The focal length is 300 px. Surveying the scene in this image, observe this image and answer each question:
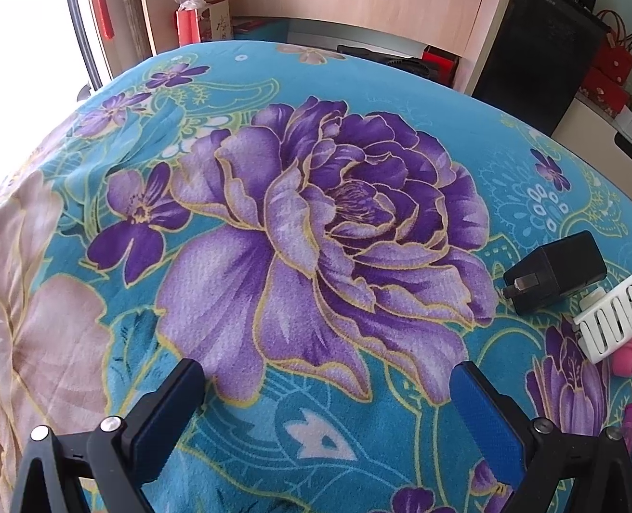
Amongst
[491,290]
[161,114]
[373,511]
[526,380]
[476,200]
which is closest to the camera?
[373,511]

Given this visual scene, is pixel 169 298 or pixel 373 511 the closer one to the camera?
pixel 373 511

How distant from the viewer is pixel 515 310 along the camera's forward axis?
0.13m

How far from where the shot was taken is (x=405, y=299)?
131 millimetres

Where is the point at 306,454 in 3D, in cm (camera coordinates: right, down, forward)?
(-0.4, 7.4, 9.3)

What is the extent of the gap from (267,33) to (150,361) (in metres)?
1.51

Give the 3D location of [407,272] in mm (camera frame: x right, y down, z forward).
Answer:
(44, 8, 138)

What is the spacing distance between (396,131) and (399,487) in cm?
21.3

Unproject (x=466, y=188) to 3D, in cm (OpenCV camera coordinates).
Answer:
(9.7, -4.5, 17.1)

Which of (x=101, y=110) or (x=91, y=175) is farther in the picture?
(x=101, y=110)

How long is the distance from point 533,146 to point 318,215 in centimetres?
22.0

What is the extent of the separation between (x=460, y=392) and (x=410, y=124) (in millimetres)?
186

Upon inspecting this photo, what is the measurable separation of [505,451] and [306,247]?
11.7cm

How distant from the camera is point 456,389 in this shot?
9.9 centimetres

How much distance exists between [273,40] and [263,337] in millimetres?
1565

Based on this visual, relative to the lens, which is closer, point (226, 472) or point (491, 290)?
point (226, 472)

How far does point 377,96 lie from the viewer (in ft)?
0.72

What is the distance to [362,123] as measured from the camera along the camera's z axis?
0.647 feet

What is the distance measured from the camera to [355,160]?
0.576ft

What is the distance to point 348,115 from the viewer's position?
0.20 meters

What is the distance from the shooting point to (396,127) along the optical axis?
0.648 feet

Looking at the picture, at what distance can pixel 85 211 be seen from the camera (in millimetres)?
141

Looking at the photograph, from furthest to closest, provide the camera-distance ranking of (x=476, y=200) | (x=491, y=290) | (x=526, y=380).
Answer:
(x=476, y=200), (x=491, y=290), (x=526, y=380)
